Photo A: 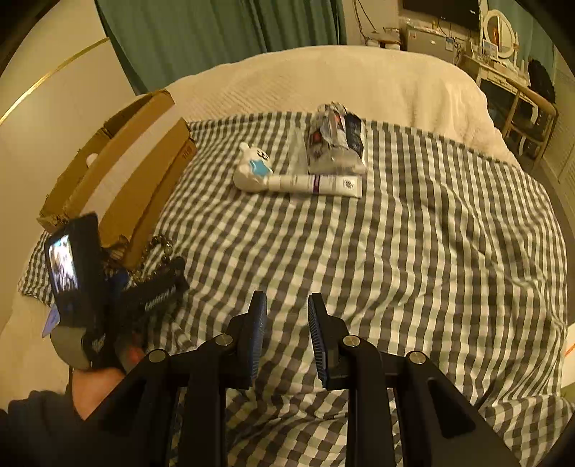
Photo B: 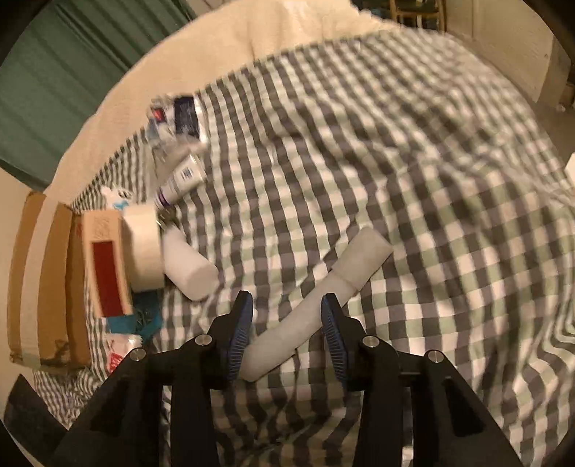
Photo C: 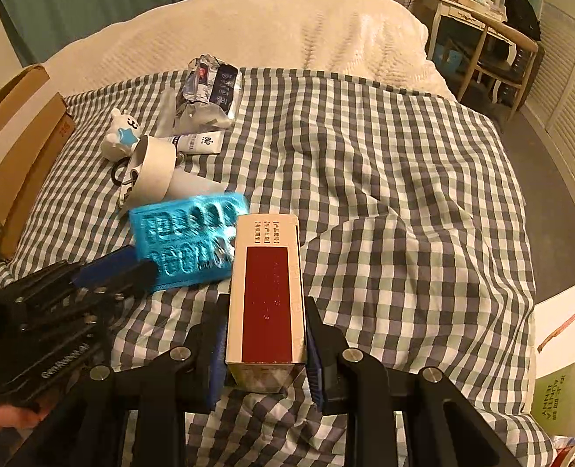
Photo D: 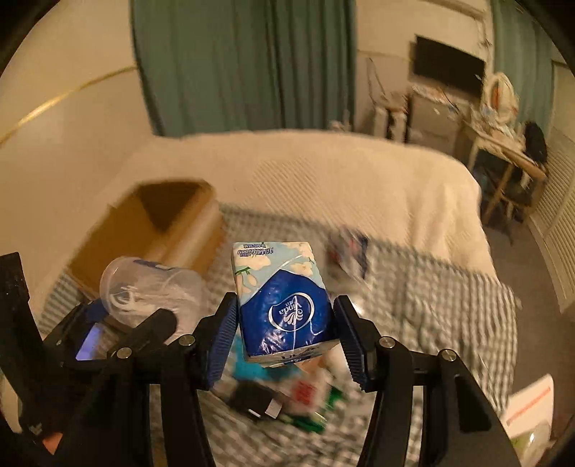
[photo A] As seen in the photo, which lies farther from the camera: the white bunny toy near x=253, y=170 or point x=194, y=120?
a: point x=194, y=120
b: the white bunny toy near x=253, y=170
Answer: a
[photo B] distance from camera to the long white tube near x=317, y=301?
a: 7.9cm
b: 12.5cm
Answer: b
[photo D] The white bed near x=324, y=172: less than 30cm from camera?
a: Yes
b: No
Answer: b
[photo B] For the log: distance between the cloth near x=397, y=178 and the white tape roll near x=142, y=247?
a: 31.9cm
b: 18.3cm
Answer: b
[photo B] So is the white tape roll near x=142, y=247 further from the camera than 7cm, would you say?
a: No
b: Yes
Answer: b
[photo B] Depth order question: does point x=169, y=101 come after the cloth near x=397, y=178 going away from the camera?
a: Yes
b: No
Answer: a
